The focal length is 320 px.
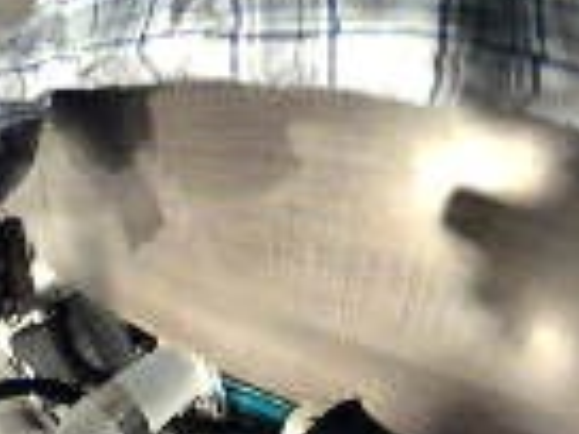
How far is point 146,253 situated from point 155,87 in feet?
0.47

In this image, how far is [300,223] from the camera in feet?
0.62

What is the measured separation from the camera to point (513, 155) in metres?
0.12

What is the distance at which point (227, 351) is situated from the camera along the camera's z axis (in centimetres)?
25.9

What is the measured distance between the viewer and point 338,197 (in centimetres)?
17.2

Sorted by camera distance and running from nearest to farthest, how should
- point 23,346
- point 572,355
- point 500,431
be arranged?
point 572,355 → point 500,431 → point 23,346

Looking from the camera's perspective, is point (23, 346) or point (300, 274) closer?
point (300, 274)

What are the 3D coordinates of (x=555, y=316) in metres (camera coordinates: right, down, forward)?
(0.127, 0.040, 0.118)

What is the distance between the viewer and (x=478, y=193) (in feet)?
0.43

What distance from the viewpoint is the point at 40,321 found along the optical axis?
124.8 cm

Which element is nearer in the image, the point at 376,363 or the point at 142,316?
the point at 376,363

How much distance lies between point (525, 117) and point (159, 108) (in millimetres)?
225

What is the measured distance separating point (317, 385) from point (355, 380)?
0.04 m

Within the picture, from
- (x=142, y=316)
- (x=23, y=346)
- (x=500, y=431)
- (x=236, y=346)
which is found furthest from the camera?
(x=23, y=346)

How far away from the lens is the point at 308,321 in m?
0.20

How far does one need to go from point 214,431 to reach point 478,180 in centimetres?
52.4

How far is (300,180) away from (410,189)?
0.06 metres

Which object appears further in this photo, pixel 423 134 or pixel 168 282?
pixel 168 282

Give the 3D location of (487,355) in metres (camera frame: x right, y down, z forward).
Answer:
(0.106, 0.069, 0.140)

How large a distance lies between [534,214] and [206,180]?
19.3 cm

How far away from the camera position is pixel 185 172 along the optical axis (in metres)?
0.23

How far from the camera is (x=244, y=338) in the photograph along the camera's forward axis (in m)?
0.24

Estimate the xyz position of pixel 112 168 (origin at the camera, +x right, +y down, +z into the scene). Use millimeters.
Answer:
(-162, -51, 284)
